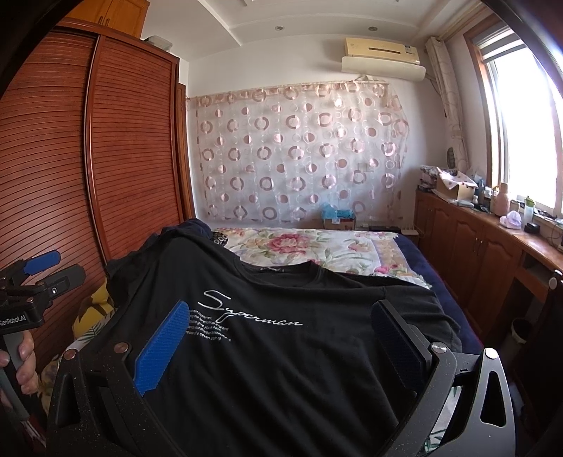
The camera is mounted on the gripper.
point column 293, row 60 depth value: 1.62 m.
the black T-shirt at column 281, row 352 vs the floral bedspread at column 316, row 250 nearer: The black T-shirt.
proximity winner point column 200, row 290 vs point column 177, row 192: Point column 200, row 290.
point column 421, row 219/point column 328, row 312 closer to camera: Point column 328, row 312.
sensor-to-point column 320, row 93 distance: 1.71 m.
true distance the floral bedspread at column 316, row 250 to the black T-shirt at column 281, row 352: 0.99 m.
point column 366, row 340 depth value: 0.28 m.
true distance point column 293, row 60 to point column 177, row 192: 1.72 m.
